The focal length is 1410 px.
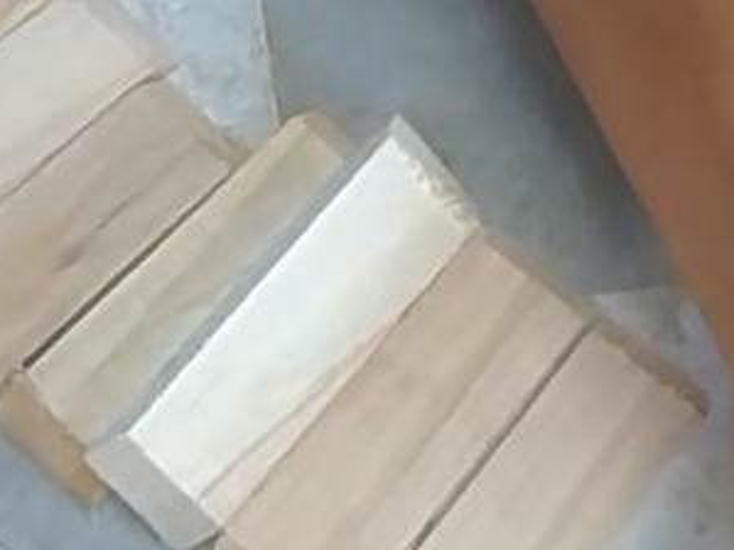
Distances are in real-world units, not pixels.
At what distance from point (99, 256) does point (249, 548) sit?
2.71 inches

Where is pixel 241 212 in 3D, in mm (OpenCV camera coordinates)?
(-27, -14, 303)

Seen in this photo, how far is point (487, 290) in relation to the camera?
30.1cm

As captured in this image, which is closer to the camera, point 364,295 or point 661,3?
point 661,3

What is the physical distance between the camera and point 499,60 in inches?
12.97

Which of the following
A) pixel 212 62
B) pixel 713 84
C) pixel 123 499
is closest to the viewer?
pixel 713 84

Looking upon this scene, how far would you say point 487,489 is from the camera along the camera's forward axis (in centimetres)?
29.0

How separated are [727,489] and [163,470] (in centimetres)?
11.8

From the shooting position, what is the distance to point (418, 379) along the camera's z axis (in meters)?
0.294

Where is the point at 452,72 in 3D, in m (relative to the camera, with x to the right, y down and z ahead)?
(0.020, -0.047, 0.327)

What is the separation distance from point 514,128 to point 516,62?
1.7 cm

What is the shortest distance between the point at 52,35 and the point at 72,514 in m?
0.107

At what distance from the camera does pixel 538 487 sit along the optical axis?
11.49 inches

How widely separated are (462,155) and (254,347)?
0.070m

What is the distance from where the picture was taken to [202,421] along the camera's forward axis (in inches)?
10.95

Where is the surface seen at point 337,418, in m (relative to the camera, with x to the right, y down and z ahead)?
(-0.006, 0.029, 0.290)

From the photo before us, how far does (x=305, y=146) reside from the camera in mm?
308

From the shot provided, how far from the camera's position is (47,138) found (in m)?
0.303

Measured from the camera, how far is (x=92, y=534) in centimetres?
28.6

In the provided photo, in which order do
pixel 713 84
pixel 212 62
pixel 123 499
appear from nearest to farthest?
pixel 713 84, pixel 123 499, pixel 212 62

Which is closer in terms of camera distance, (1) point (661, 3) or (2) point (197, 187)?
(1) point (661, 3)

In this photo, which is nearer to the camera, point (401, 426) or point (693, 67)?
point (693, 67)
